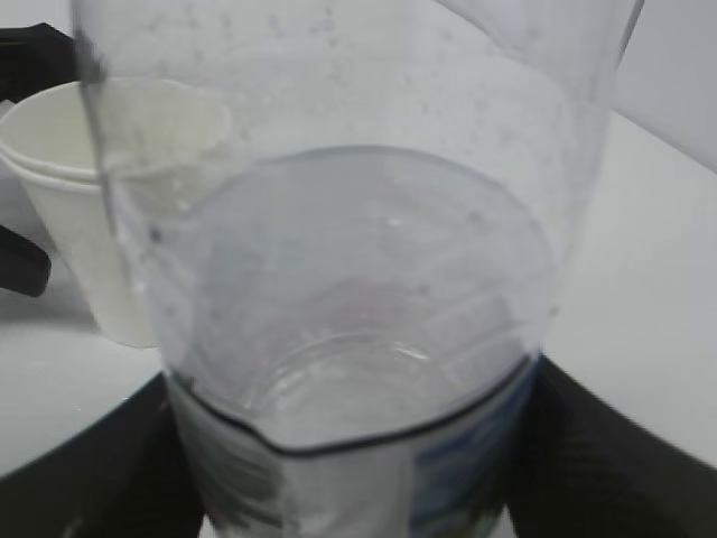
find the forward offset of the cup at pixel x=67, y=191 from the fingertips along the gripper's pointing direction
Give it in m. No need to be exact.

Roughly 0.08 meters.

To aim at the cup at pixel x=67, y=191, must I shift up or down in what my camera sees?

Up, toward the cup at pixel x=67, y=191.

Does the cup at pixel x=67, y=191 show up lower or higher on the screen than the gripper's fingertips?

The cup at pixel x=67, y=191 is higher in the 2D image.

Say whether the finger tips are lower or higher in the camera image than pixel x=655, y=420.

The finger tips are higher in the camera image.

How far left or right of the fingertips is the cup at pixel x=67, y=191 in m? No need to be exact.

From here, 0.10 meters to the left.

